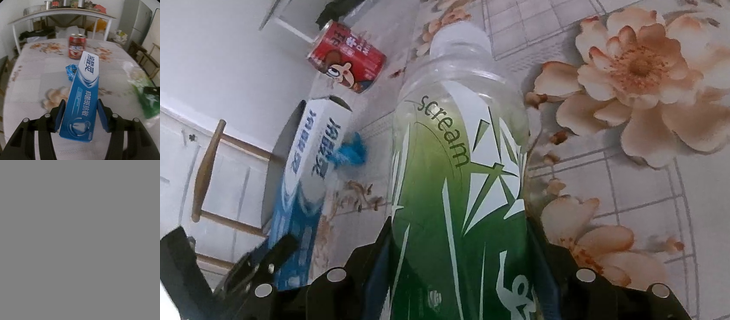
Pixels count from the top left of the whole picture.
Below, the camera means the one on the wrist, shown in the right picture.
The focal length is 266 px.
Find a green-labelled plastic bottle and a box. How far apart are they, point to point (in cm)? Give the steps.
Green-labelled plastic bottle: at (461, 221), depth ≈ 8.3 cm
Box: at (307, 174), depth ≈ 20.7 cm
Offset across the image ≈ 14.0 cm
Depth offset = 20.7 − 8.3 = 12.4 cm
Total distance = √(offset across the image² + depth offset²) = √(14.0² + 12.4²) = 18.7 cm
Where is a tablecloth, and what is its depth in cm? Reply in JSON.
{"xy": [672, 92], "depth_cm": 10.5}
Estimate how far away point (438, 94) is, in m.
0.098
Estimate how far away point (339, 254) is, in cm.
22.6
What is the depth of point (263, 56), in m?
1.164
